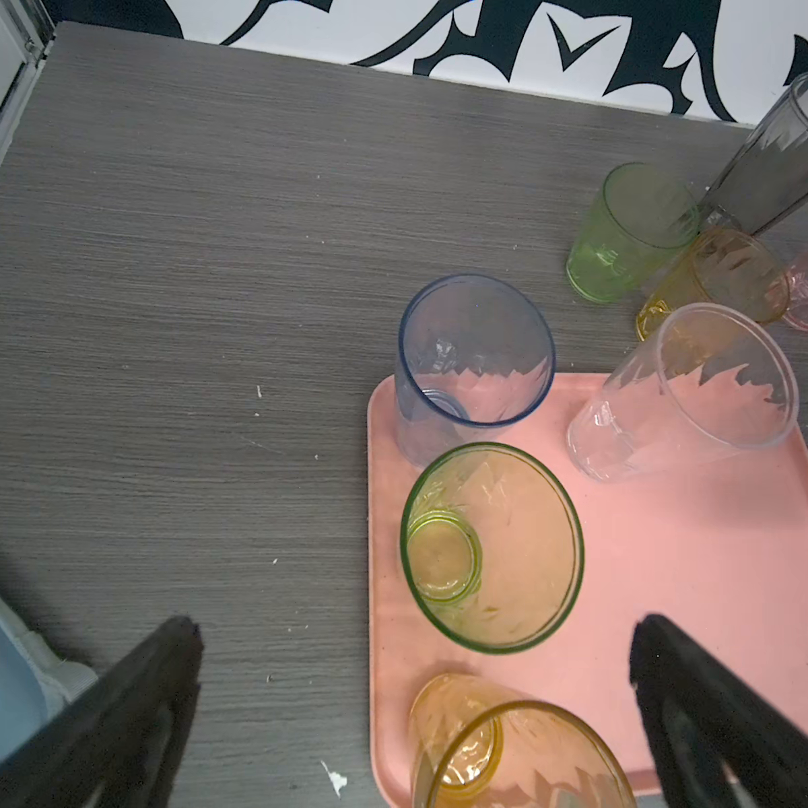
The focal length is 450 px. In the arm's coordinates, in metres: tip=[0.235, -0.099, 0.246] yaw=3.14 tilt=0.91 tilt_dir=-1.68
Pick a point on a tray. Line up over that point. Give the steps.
Tray: pixel (712, 545)
Spot straight below the gripper: (358, 625)
Offset right in the picture ~ 0.278 m
Offset up in the picture ~ 0.049 m
Picture right, in the arm's axes = (cos(yaw), sin(yaw)) = (cos(3.14), sin(3.14)) = (-1.000, 0.002)
Picture up, in the arm's axes = (-sin(yaw), cos(yaw)) = (-0.002, -1.000)
Move = offset right * picture right + offset up * picture up = 0.278 * (-1.000, 0.002) + 0.049 * (-0.002, -1.000) = (-0.278, -0.048) m
Goal = tip + move = (0.235, -0.099) + (-0.278, -0.048) = (-0.043, -0.147) m
Length of the move = sqrt((-0.278)**2 + (-0.048)**2) = 0.282 m
Lined up before the move (within 0.02 m)? 0.282 >= 0.02, so no
